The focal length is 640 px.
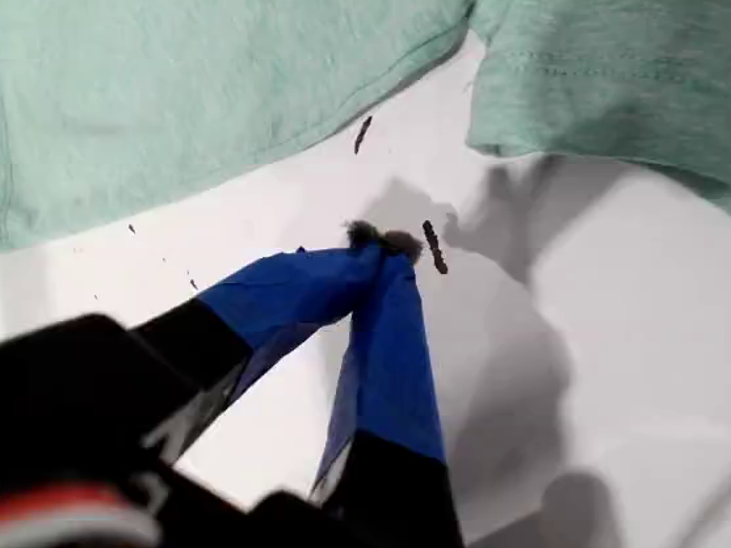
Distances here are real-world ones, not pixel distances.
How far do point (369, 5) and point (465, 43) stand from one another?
0.097 ft

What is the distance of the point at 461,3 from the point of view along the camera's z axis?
0.17m

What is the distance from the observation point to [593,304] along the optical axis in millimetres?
164

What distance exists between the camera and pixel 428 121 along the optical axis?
176 mm

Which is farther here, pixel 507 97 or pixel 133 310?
pixel 133 310

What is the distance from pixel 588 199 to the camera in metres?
0.16

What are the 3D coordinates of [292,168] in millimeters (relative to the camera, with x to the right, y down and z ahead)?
(-23, -32, 198)

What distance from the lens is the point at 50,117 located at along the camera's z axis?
23.8 centimetres

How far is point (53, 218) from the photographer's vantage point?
24.6 centimetres

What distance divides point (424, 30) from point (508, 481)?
127mm

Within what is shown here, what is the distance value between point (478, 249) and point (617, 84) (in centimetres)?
5.2

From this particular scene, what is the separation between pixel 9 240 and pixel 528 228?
204 millimetres

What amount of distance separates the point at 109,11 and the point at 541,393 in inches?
7.25

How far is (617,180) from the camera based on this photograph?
0.16 meters

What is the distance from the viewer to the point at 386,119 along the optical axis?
0.594ft

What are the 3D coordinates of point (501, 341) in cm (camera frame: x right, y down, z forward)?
(3.8, 1.9, 17.7)

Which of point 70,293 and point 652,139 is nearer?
point 652,139

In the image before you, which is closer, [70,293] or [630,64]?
[630,64]

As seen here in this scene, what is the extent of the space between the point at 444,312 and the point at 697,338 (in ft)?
0.21

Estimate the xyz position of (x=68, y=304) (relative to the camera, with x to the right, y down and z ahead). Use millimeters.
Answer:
(-117, 12, 255)

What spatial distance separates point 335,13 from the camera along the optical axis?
183 mm
